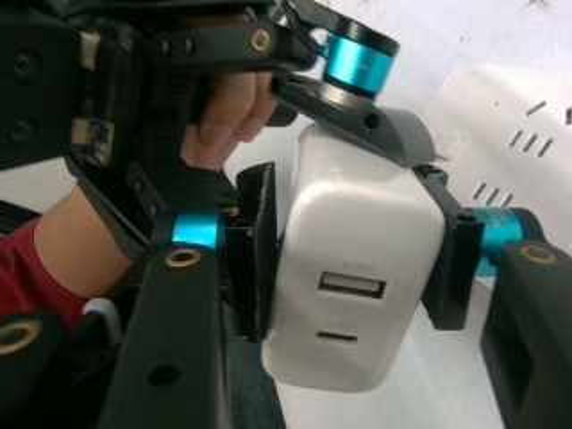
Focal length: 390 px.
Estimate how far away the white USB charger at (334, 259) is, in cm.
8.4
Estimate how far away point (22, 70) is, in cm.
11.8
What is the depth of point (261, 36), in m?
0.095
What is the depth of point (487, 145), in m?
0.165
